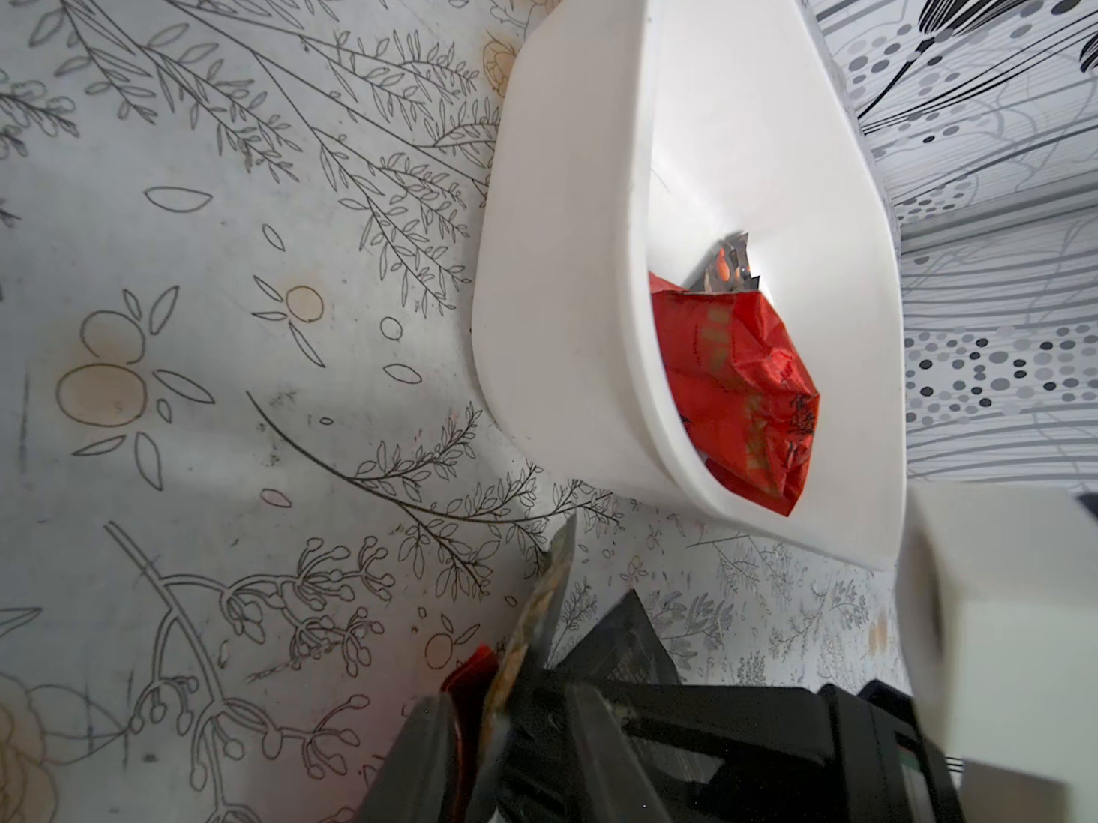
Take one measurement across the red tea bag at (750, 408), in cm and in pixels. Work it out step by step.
True size ≈ 8.0 cm
Edges: (696, 293), (795, 503)
Size in pixels = √((795 − 696)² + (503 − 293)²) = 232 px
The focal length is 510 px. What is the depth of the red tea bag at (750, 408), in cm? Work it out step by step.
Distance = focal length × true size ÷ size in pixels = 510 × 8.0 ÷ 232 = 17.6 cm
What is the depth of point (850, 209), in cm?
24.3
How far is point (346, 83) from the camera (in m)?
0.126
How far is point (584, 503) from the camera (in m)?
0.182
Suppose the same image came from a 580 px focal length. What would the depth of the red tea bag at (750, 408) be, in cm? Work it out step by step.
Distance = focal length × true size ÷ size in pixels = 580 × 8.0 ÷ 232 = 20.0 cm
